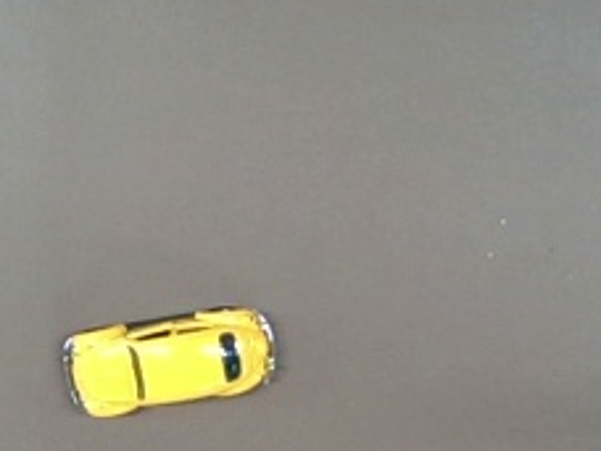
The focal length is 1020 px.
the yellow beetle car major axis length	0.113 m
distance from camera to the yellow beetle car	0.532 m
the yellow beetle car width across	0.047 m
